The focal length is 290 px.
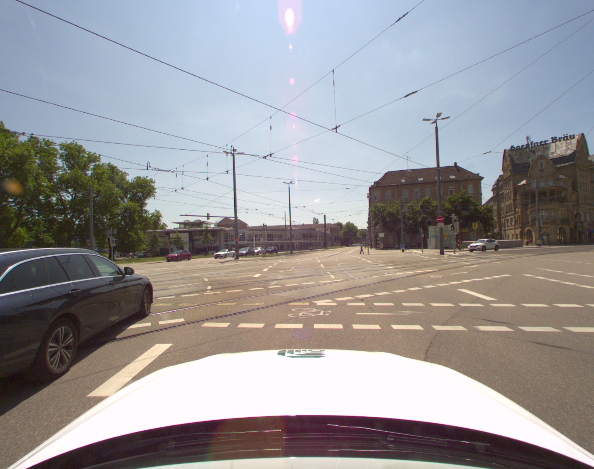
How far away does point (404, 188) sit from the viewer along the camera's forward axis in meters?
70.8

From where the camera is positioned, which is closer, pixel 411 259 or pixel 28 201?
pixel 411 259

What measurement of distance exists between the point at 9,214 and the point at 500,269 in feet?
207

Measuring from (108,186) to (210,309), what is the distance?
172ft

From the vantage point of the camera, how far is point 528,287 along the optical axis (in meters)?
8.89

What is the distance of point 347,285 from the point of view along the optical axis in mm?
9749

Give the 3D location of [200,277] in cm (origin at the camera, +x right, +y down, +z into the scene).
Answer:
(-494, 216, 1478)

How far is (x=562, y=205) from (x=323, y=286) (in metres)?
78.8

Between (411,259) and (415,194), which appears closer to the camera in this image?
(411,259)

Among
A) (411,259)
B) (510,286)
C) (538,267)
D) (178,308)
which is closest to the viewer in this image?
(178,308)

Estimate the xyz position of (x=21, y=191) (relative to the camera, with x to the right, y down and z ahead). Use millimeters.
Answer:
(-36687, -5659, 38694)

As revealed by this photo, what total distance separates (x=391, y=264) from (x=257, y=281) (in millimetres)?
10640

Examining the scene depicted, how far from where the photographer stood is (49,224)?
43958 mm

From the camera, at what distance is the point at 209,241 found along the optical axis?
65.9 metres

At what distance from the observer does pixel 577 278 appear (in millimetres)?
10642

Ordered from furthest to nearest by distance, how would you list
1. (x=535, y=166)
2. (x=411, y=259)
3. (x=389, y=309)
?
(x=535, y=166) → (x=411, y=259) → (x=389, y=309)

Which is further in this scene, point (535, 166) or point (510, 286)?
point (535, 166)

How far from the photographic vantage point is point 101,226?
52.9 meters

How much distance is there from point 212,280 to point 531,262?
61.3ft

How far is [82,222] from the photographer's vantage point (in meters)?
54.4

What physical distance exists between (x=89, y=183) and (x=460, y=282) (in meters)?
54.2

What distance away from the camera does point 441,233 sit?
5029 cm

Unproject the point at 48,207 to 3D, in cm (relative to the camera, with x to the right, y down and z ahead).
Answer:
(-3593, -378, 4188)
